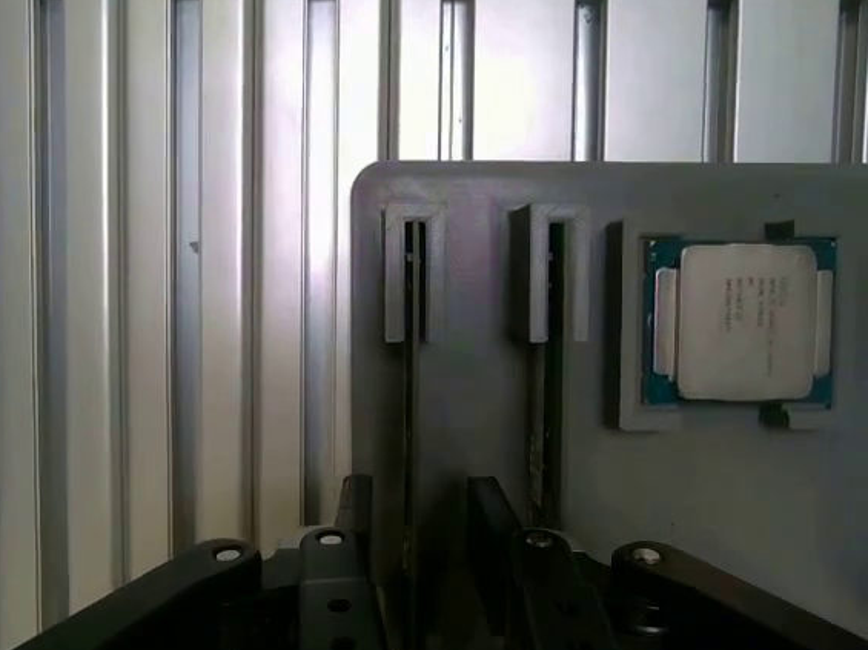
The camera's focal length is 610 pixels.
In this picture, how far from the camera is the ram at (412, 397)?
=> approx. 16.8 cm
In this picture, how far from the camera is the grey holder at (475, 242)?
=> approx. 17.3 cm
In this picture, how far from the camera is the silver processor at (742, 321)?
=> approx. 16.1 cm
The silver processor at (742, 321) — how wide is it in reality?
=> approx. 5.2 cm
